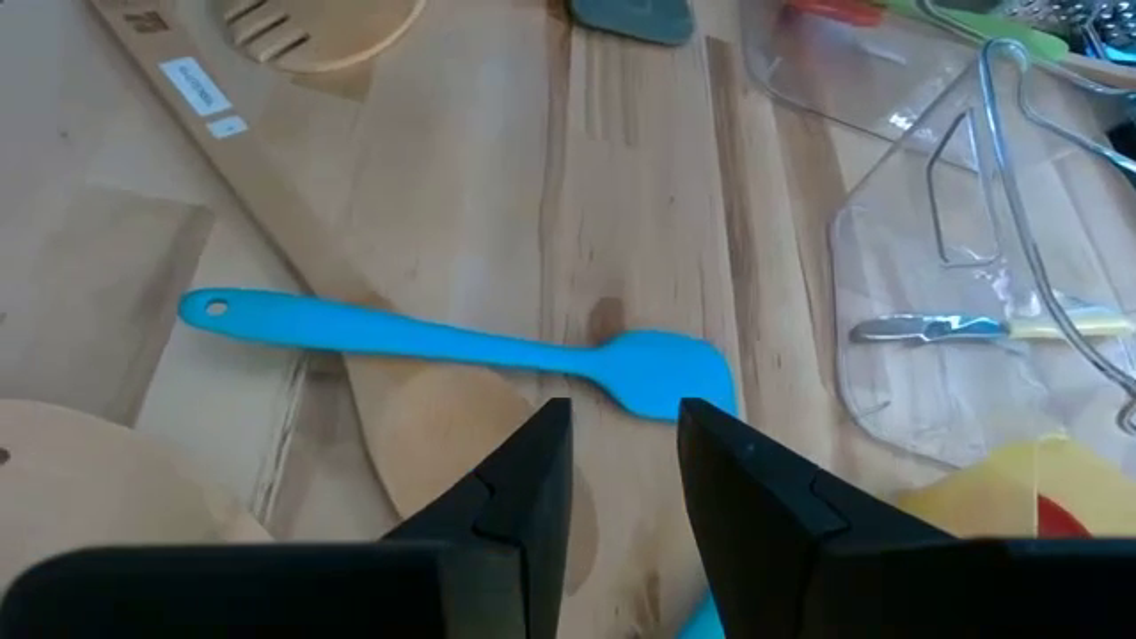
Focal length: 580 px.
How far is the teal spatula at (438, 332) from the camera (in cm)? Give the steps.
Actual size: about 20.0 cm
Edges: (208, 287), (736, 391)
Apparent size = sqrt((736 - 208)^2 + (391 - 287)^2) = 538 px
Depth = focal length * actual size / apparent size = 580 * 20.0 / 538 = 21.6 cm
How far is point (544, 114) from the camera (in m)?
0.288
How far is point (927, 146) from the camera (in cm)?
39.7
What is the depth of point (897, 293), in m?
0.319
